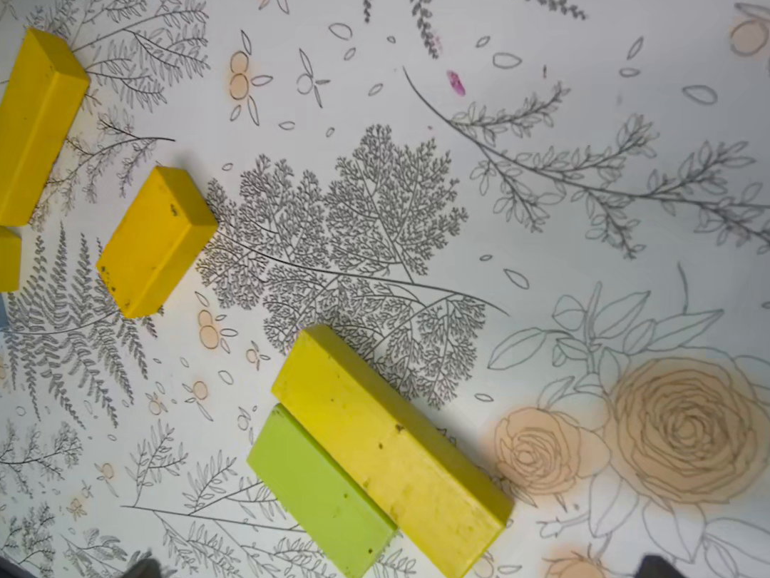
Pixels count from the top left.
> wondering how long the short lime green wooden block seen at (x=336, y=513) is
Answer in a sentence.
Physically, the short lime green wooden block seen at (x=336, y=513) is about 58 mm in length.
> What's the camera's distance to the short lime green wooden block seen at (x=336, y=513)? Answer in a sentence.
From the look of it, the short lime green wooden block seen at (x=336, y=513) is 166 mm from the camera.
